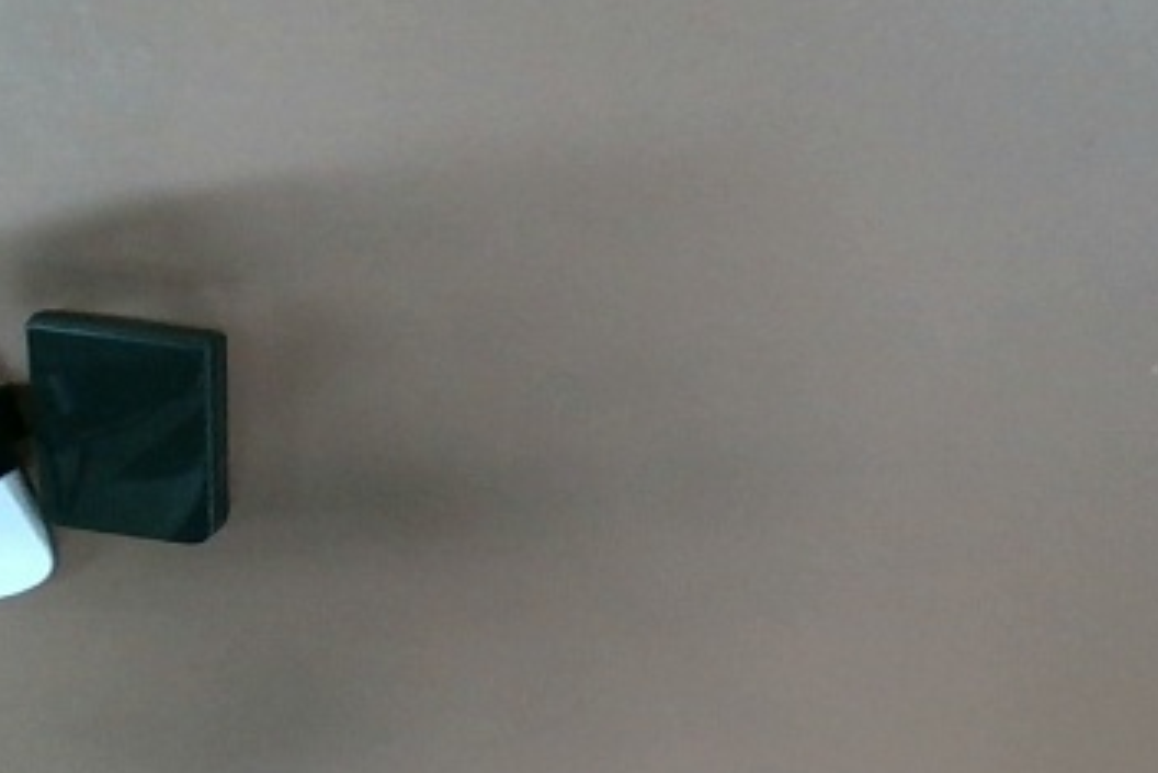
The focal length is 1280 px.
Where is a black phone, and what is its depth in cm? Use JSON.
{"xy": [129, 393], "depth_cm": 46.6}
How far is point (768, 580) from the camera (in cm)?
48.3
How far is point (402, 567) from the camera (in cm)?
49.9
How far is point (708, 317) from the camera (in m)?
0.451
